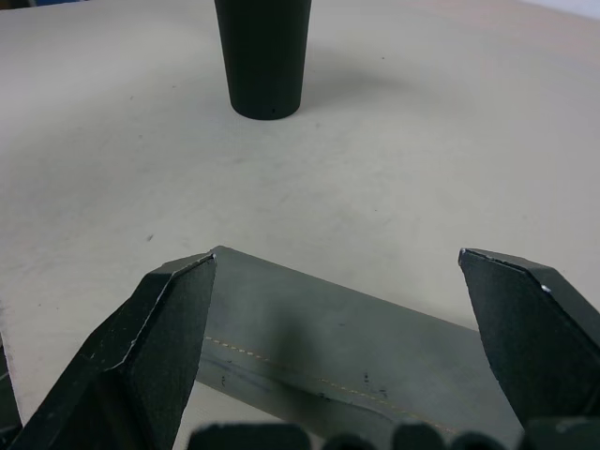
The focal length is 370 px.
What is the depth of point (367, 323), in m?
0.144
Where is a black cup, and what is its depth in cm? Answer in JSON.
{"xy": [263, 32], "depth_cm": 24.1}
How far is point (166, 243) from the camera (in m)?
0.195
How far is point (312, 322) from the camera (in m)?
0.143
